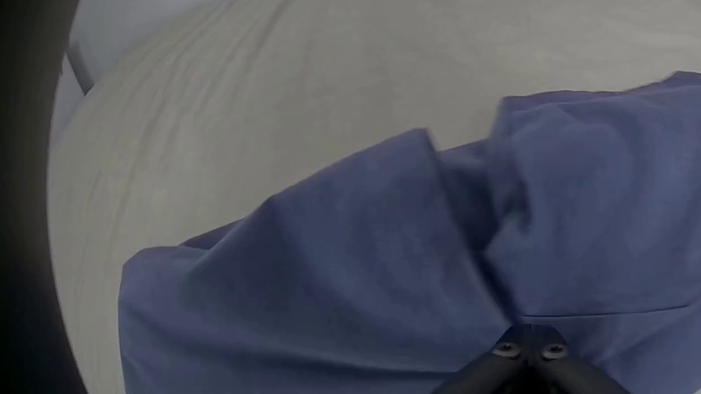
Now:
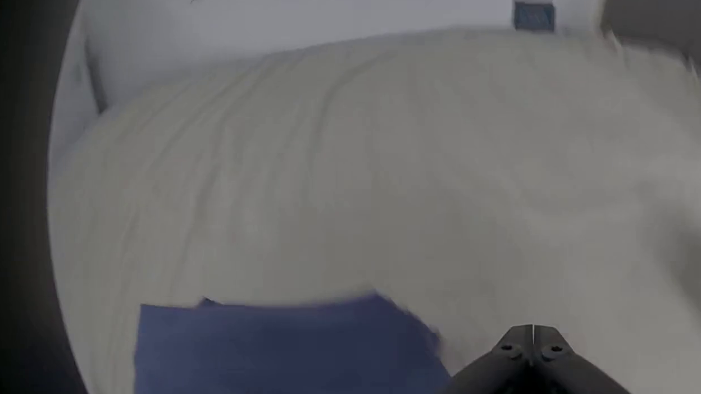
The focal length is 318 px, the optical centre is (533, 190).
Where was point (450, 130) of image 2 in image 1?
[409, 4]
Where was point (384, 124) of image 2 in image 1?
[338, 10]
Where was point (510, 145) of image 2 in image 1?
[477, 11]
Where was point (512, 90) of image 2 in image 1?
out of view
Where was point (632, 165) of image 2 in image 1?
[629, 32]
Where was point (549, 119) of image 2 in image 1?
out of view
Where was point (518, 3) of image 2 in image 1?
out of view
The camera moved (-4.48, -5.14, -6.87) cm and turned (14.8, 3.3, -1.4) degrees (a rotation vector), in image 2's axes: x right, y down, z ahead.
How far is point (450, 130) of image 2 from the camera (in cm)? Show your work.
In image 1: (409, 4)
Lens distortion: too large to triangulate
Depth ≈ 40.8 cm
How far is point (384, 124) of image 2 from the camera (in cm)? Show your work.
In image 1: (338, 10)
Lens distortion: too large to triangulate
Depth ≈ 39.5 cm
